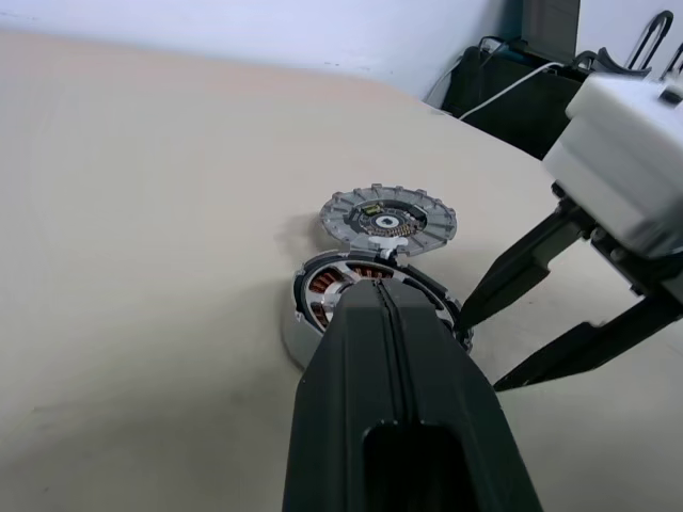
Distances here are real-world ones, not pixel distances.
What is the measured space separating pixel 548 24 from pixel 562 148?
3.704ft

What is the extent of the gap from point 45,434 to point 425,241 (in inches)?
8.41

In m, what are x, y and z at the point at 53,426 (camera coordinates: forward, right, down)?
(0.146, -0.100, 0.059)

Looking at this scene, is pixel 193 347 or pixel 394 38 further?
pixel 394 38

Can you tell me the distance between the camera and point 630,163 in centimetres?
11.6

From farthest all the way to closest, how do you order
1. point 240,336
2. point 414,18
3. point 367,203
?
point 414,18, point 367,203, point 240,336

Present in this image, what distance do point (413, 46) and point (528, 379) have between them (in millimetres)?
919

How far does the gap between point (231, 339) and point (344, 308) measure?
0.14m

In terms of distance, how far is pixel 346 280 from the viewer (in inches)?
8.44

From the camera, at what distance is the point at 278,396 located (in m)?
0.18

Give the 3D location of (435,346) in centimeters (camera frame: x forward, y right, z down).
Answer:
(6.9, 1.6, 1.4)

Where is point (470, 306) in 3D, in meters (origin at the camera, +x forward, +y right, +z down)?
(0.208, 0.065, 0.023)

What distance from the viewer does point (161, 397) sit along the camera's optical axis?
0.543ft

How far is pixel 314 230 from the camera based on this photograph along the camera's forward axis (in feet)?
1.01

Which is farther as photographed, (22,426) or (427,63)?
(427,63)

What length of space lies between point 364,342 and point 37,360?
0.523ft

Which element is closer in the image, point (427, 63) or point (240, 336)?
point (240, 336)

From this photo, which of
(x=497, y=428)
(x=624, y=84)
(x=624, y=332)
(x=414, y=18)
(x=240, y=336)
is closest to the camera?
(x=497, y=428)

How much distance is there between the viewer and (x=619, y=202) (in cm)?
11.6

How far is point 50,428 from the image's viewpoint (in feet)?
0.47

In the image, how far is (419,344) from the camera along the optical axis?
0.07m

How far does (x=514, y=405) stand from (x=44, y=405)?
0.20 metres

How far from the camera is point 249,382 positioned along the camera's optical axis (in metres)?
0.18
